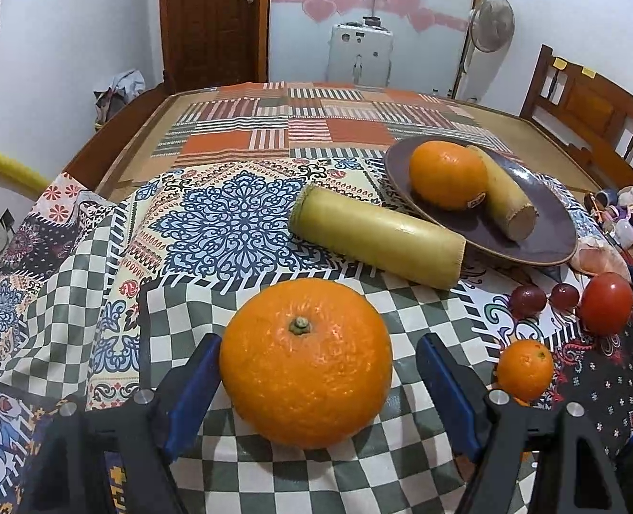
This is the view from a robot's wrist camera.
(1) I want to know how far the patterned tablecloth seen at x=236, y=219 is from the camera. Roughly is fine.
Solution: Roughly 21 centimeters from the viewpoint.
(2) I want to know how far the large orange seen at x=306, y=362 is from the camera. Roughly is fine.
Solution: Roughly 9 centimeters from the viewpoint.
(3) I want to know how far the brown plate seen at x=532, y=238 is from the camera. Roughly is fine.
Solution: Roughly 20 centimeters from the viewpoint.
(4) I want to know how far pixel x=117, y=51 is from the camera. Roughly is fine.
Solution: Roughly 128 centimeters from the viewpoint.
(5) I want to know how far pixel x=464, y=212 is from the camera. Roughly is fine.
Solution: Roughly 21 centimeters from the viewpoint.
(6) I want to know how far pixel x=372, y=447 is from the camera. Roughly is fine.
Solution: Roughly 11 centimeters from the viewpoint.
